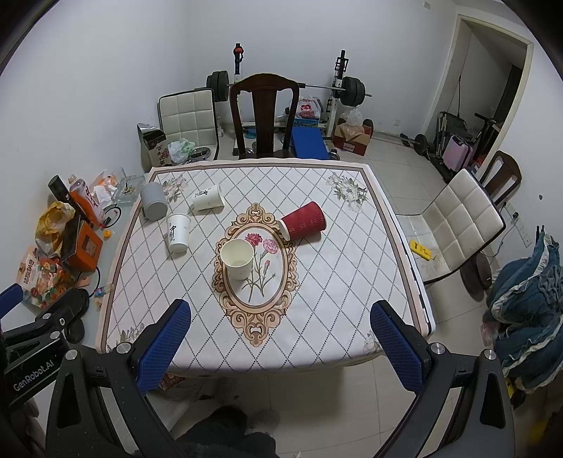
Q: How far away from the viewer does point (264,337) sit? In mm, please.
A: Roughly 463 millimetres.
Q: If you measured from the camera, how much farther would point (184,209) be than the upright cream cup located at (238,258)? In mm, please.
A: Roughly 182 millimetres.
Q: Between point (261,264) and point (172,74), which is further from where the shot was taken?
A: Point (172,74).
